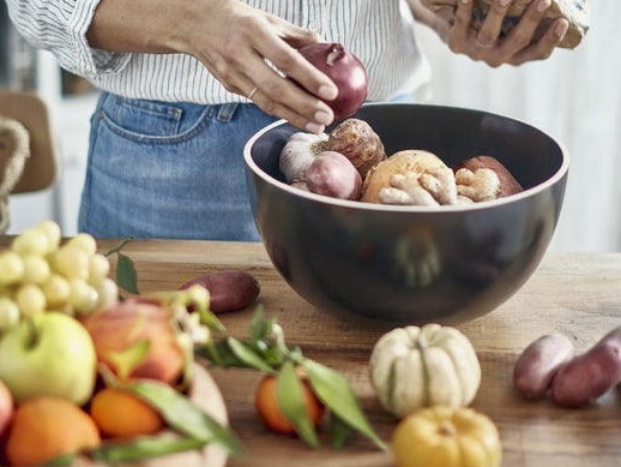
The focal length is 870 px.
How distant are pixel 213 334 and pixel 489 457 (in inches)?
10.7

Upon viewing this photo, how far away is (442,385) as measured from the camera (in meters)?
0.69

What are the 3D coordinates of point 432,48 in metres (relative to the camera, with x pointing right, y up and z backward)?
(0.30, 0.46, -2.19)

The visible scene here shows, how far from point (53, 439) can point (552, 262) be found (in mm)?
697

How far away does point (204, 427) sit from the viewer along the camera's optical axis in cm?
61

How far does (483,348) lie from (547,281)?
206 mm

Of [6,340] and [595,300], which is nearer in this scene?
[6,340]

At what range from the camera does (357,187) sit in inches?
33.2

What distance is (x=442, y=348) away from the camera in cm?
71

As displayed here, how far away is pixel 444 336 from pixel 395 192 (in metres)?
0.14

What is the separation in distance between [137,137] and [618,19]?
1312 millimetres

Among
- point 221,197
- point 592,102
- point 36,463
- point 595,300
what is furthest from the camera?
point 592,102

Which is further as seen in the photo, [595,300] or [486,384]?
[595,300]

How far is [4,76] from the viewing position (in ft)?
7.31

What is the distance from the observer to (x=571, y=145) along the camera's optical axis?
219cm

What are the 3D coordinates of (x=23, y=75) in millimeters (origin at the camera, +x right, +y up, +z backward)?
(-751, 414, -2240)

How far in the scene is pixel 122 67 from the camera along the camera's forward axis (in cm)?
120

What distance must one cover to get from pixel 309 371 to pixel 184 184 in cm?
63

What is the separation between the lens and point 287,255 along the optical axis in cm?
83

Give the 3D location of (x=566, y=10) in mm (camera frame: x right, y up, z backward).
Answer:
(321, 280, -1102)

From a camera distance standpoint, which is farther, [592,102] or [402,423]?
[592,102]

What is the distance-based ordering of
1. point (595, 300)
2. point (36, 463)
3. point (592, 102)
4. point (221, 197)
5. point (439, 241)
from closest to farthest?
point (36, 463) < point (439, 241) < point (595, 300) < point (221, 197) < point (592, 102)

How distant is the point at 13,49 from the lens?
2.21 m
